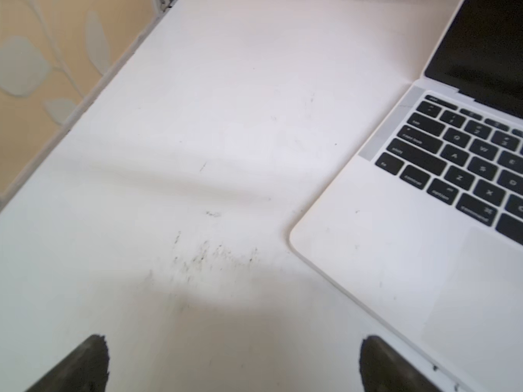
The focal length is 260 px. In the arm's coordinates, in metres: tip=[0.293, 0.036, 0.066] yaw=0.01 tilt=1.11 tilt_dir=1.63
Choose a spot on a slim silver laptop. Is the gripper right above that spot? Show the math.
Slim silver laptop: at (453, 229)
Going straight down, the gripper lands at: (247, 367)
Error right in the picture ~ 0.137 m
Error up in the picture ~ 0.069 m
Picture right, in the arm's axes = (cos(yaw), sin(yaw)) = (cos(0.01), sin(0.01)) = (1.000, 0.010)
Picture up, in the arm's axes = (-sin(yaw), cos(yaw)) = (-0.010, 1.000)
Move = error right * picture right + error up * picture up = 0.137 * (1.000, 0.010) + 0.069 * (-0.010, 1.000) = (0.136, 0.070) m
Target = tip + move = (0.293, 0.036) + (0.136, 0.070) = (0.429, 0.106) m
Distance to move = sqrt(0.136**2 + 0.070**2) = 0.153 m
Lined up (within 0.02 m)? 0.153 >= 0.02, so no
